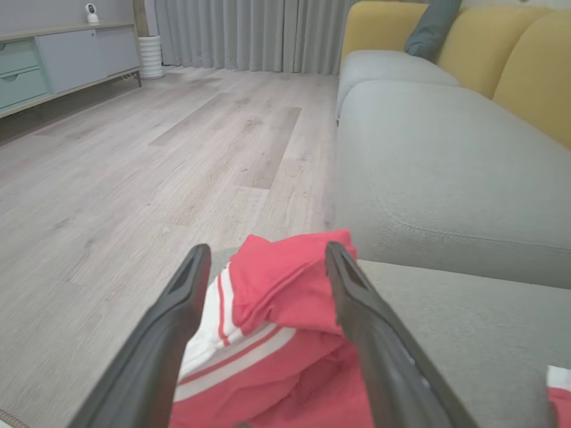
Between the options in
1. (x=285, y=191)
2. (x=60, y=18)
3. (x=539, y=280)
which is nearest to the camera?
(x=539, y=280)

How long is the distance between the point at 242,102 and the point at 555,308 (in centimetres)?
225.5

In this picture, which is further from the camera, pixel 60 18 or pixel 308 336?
pixel 60 18

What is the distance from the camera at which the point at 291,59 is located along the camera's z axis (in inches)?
131.35

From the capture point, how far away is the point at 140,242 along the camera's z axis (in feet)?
2.932

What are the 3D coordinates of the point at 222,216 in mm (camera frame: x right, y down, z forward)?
(-224, 7, 1028)

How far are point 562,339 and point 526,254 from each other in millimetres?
225

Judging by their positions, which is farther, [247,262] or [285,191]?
[285,191]

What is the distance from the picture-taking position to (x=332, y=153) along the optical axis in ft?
5.047

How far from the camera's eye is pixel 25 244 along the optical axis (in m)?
0.851

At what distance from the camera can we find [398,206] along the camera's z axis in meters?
0.511

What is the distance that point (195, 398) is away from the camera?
0.180 meters

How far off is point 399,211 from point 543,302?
230 mm

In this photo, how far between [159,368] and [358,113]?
1.018 meters

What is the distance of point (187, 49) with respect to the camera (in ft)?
11.097

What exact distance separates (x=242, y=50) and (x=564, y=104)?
10.438ft

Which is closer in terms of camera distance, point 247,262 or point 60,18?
point 247,262

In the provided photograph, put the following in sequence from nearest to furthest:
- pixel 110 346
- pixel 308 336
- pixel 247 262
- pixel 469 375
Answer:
pixel 308 336 < pixel 247 262 < pixel 469 375 < pixel 110 346

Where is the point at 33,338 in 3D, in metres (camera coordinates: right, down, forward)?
(-0.582, 0.288, 0.604)

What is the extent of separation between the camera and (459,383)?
8.92 inches

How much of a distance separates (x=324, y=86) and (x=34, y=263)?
271.4 cm

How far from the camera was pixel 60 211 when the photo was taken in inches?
39.40

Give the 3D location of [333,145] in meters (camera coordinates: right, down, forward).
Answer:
(0.261, -0.374, 1.620)
